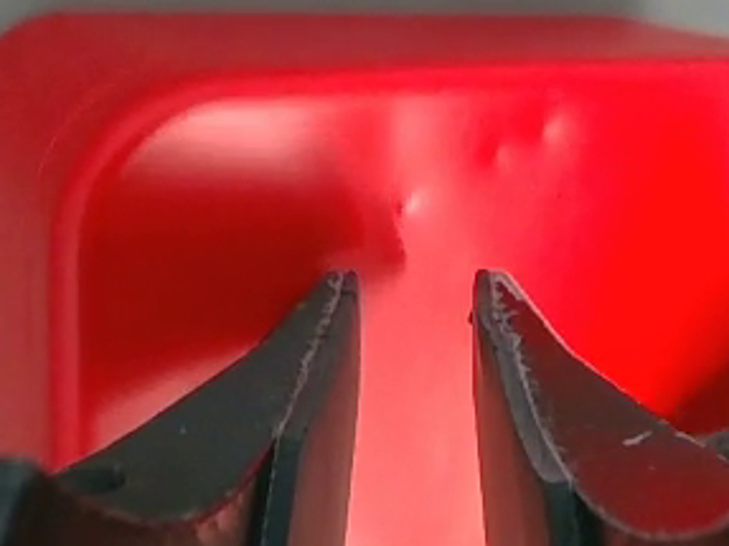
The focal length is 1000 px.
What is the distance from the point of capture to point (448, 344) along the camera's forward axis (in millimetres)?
164

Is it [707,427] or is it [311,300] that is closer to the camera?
[311,300]

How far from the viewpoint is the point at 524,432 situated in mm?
88

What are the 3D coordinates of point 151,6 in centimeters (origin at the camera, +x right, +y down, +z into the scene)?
(-4.0, -5.0, 18.5)

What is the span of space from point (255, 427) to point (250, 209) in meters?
0.052

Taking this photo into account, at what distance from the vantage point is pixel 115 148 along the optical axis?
12.4cm

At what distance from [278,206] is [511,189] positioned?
0.043 metres

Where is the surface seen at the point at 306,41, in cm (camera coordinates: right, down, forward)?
(-1.0, -3.8, 16.1)

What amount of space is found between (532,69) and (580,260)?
3.7cm

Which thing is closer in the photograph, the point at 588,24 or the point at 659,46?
the point at 659,46

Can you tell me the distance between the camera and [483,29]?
19.8cm

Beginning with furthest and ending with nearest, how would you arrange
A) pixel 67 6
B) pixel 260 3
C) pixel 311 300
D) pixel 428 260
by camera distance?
pixel 260 3 > pixel 67 6 > pixel 428 260 > pixel 311 300

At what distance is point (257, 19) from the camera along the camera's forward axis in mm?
185

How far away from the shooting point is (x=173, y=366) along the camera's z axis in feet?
0.448

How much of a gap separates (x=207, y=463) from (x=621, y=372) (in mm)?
129

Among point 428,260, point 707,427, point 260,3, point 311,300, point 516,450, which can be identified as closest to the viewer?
point 516,450

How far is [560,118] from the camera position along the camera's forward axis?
0.163 meters

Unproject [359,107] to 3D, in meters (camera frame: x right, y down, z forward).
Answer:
(-0.001, -0.024, 0.140)

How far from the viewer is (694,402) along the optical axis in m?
0.213

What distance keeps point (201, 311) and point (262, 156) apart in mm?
23

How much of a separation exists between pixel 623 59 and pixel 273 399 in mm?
107

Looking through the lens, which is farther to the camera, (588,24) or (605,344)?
(588,24)

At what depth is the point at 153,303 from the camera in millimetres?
132
